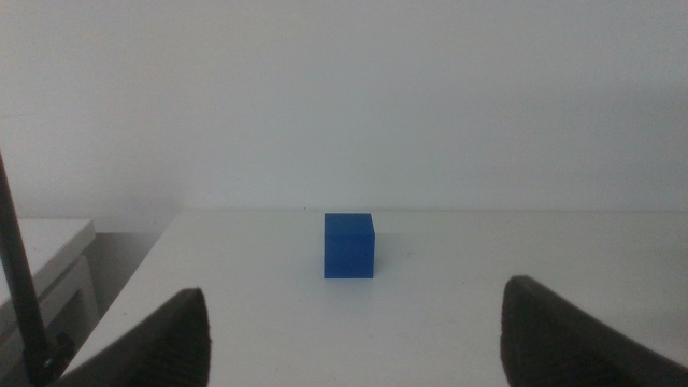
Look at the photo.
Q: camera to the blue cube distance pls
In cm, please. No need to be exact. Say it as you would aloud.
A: Forty-eight centimetres
